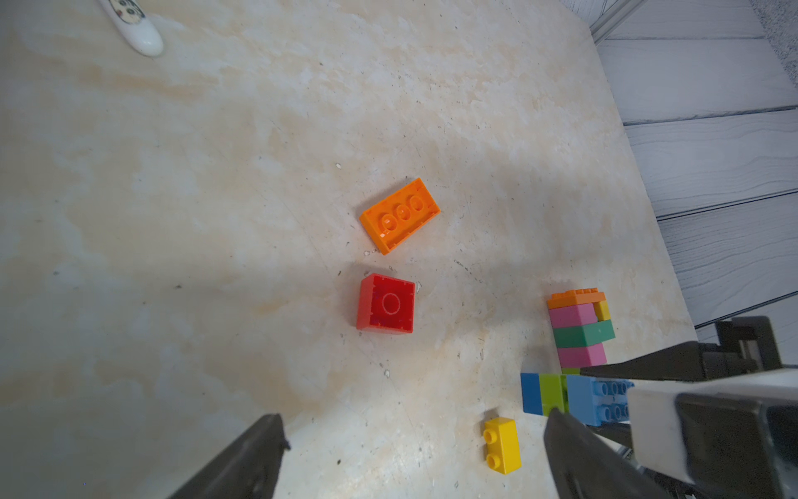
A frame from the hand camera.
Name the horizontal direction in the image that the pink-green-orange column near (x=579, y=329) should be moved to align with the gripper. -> left
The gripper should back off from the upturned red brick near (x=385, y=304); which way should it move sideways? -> right
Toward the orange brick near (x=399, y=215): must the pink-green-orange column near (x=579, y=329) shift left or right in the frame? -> left
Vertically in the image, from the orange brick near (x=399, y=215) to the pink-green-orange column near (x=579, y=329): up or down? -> down
